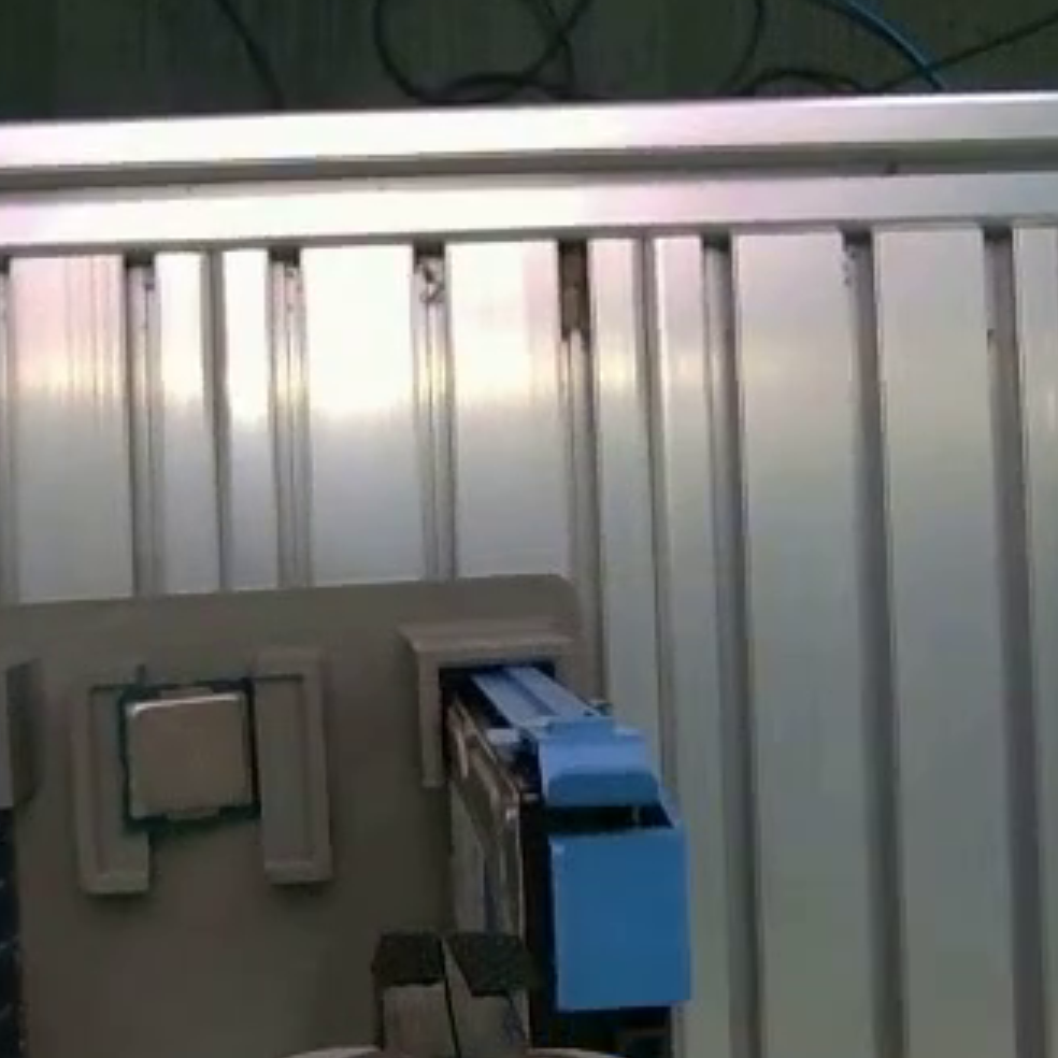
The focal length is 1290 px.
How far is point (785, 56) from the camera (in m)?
1.212
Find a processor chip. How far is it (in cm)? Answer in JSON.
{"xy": [191, 753], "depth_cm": 33.1}
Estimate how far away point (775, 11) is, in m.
1.212
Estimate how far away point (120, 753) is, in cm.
33.2
